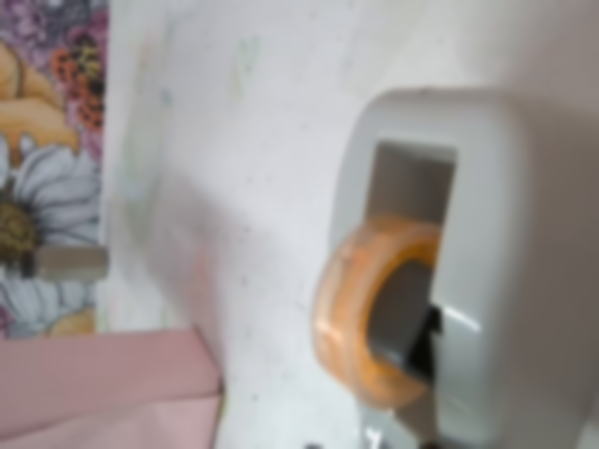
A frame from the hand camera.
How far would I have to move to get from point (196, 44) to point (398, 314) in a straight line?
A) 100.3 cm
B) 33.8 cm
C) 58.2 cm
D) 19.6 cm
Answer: B
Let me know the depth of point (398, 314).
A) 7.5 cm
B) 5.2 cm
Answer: A
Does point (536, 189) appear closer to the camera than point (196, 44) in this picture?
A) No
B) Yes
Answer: B
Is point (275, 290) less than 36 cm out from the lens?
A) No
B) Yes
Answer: B
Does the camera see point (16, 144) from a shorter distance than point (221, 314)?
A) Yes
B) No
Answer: B
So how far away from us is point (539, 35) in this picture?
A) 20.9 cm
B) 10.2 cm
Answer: B
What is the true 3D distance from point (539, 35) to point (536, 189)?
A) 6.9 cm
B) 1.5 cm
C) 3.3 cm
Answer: A
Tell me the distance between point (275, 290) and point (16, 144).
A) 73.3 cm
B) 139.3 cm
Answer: A
